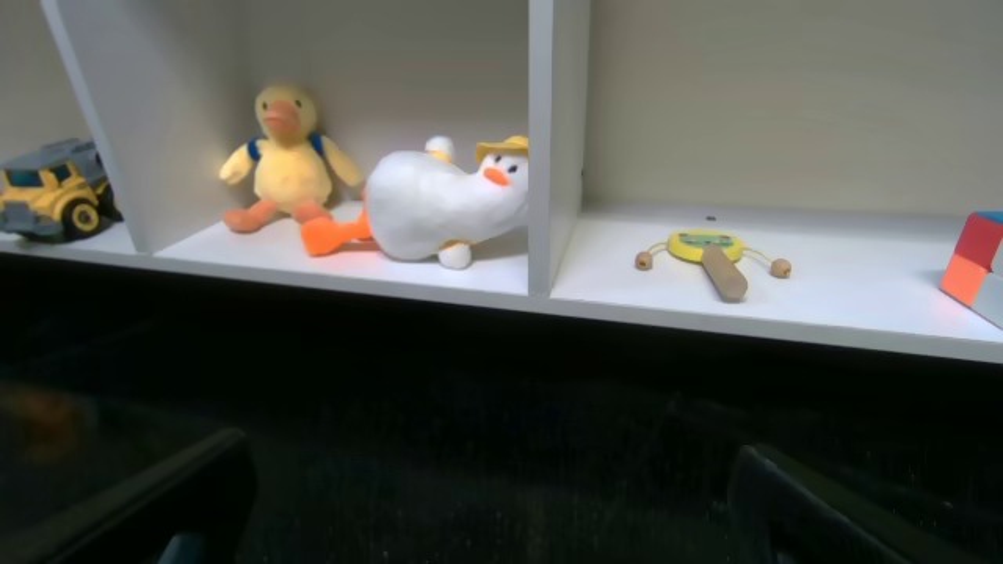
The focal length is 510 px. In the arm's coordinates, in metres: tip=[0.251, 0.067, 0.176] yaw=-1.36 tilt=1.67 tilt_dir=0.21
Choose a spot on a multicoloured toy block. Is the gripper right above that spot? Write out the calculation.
Multicoloured toy block: at (974, 279)
Going straight down, the gripper lands: below the image
Offset right in the image ≈ 0.225 m
Offset up in the image ≈ 0.172 m
Image right, in the arm's axes = (cos(yaw), sin(yaw)) = (cos(-1.36), sin(-1.36)) = (0.209, -0.978)
Image up, in the arm's axes = (-sin(yaw), cos(yaw)) = (0.978, 0.209)
Move = offset right × image right + offset up × image up = 0.225 × (0.209, -0.978) + 0.172 × (0.978, 0.209) = (0.215, -0.184) m
Target = tip + move = (0.251, 0.067) + (0.215, -0.184) = (0.466, -0.117) m
Distance to move = √(0.215² + (-0.184)²) = 0.283 m
Lined up (within 0.02 m)? 0.283 ≥ 0.02, so no
